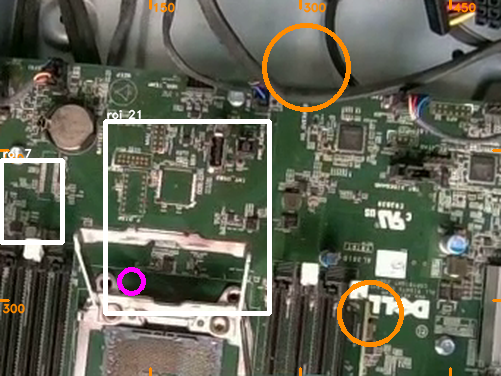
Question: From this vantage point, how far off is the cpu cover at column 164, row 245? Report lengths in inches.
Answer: The cpu cover at column 164, row 245 lies at roughly 9.9 inches from the camera.

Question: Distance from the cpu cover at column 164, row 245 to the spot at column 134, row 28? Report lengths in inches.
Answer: Straight-line distance, the spot at column 134, row 28 to the cpu cover at column 164, row 245: 4.2 inches.

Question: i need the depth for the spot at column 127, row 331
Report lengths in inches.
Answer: Seen from the camera, the spot at column 127, row 331 lies at a depth of 9.6 inches.

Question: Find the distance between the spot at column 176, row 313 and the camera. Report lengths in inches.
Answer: In camera coordinates, the spot at column 176, row 313 has a depth of 9.5 inches.

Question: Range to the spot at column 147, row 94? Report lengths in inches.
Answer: The distance between the lens and the spot at column 147, row 94 is 10.2 inches.

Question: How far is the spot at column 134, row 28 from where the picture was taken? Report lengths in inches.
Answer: Looking through the camera, the spot at column 134, row 28 is about 10.9 inches away.

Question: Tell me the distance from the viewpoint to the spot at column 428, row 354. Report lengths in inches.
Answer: In this image, the depth of the spot at column 428, row 354 is roughly 10.0 inches.

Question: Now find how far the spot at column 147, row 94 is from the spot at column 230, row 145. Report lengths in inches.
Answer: The 3D distance between the spot at column 230, row 145 and the spot at column 147, row 94 comes to 1.7 inches.

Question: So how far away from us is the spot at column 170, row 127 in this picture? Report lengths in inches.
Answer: Relative to the camera, the spot at column 170, row 127 sits at a depth of 10.1 inches.

